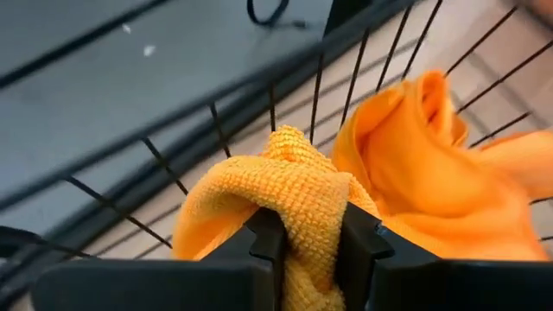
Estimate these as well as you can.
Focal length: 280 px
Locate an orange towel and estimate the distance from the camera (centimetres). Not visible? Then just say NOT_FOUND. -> column 305, row 203, 7.6 centimeters
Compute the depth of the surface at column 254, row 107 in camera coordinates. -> That's 24.3 centimeters.
